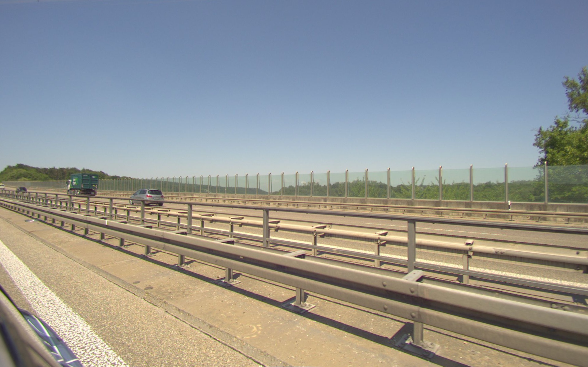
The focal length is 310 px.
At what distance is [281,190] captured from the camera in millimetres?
33055

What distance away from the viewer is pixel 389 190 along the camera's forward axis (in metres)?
25.3

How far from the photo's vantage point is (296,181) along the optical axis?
104 feet

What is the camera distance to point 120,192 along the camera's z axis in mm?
63741

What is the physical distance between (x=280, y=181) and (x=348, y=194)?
27.0 ft

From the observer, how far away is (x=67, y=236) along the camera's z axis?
29.2ft

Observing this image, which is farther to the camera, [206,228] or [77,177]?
[77,177]

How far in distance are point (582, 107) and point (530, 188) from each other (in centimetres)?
2389

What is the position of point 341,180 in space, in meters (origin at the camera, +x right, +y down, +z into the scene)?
(4.82, -0.15, 28.02)

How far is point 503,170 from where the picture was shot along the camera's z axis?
20.0 metres

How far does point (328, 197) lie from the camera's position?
2916 centimetres

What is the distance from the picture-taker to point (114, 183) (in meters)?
66.4

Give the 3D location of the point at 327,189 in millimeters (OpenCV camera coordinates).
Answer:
(3677, 633, 29153)

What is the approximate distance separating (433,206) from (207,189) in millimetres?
29397

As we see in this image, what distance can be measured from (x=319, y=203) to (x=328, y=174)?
306 centimetres

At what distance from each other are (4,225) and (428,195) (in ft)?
94.9

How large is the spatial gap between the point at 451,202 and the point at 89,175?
5287 centimetres

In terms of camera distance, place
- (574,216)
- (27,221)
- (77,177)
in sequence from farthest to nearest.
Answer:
(77,177), (574,216), (27,221)

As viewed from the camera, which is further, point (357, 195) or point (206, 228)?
point (357, 195)

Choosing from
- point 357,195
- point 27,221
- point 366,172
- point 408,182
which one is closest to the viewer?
point 27,221

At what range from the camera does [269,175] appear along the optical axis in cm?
3461

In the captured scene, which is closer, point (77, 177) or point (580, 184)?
point (580, 184)

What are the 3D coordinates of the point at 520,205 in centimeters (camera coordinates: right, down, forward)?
(1457, 145, 1925)
